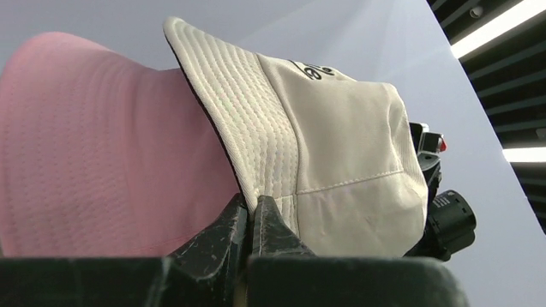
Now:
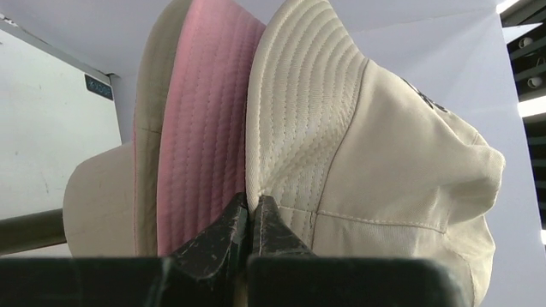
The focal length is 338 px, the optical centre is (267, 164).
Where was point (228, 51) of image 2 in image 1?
[48, 120]
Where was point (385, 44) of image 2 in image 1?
[306, 25]
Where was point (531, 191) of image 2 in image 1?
[486, 123]
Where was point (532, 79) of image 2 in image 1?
[473, 9]
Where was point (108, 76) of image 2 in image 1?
hidden
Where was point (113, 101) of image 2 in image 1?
hidden
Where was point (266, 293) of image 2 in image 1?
on the gripper
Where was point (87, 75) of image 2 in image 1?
hidden
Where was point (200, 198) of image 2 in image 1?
hidden
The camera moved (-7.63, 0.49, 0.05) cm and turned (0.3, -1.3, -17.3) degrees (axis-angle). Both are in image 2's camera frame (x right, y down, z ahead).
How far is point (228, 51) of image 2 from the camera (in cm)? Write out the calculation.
Same point in image 1: (48, 120)
Lens distortion: small
Corrected for the turn = (48, 120) rotated by (-0.3, 1.3, 17.3) degrees = (81, 61)
Parallax in x = 81 - 228 = -147 px
Pixels from centre = 81 - 267 = -186 px
Depth = (focal length * move right - pixels from centre * move ahead) / parallax = (338 * (-7.63) - (-186) * 0.05) / (-147) = (-2578.94 - (-9.3)) / (-147) = -2569.64 / (-147) = 17.5 cm
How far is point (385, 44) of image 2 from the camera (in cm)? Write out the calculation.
Same point in image 1: (306, 25)
Lens distortion: small
Corrected for the turn = (306, 25) rotated by (-0.3, 1.3, 17.3) degrees = (353, 46)
Parallax in x = 353 - 385 = -32 px
Pixels from centre = 353 - 267 = 86 px
Depth = (focal length * move right - pixels from centre * move ahead) / parallax = (338 * (-7.63) - 86 * 0.05) / (-32) = (-2578.94 - 4.3) / (-32) = -2583.24 / (-32) = 80.7 cm
